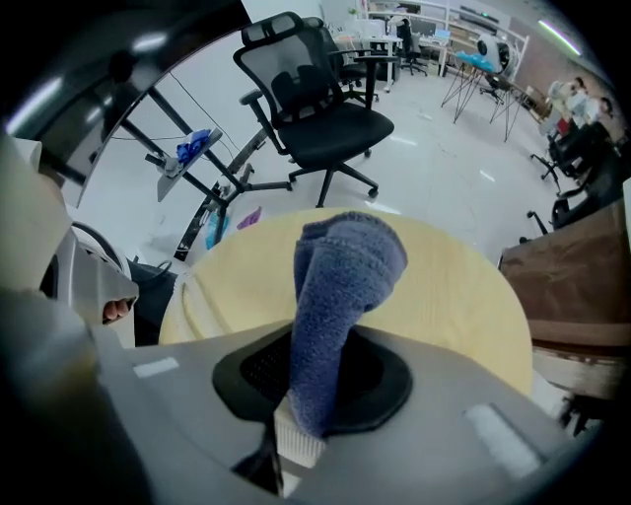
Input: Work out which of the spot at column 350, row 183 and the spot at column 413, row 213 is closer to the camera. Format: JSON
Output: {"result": "spot at column 413, row 213"}
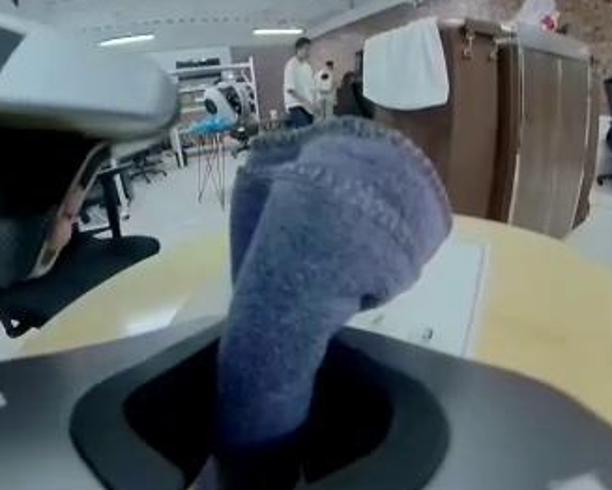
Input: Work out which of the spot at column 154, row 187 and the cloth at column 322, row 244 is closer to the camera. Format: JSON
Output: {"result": "cloth at column 322, row 244"}
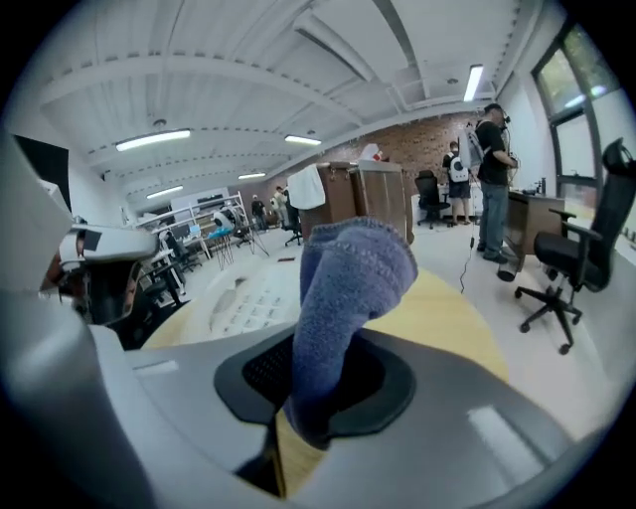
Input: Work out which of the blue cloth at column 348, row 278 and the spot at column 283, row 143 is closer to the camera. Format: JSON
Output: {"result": "blue cloth at column 348, row 278"}
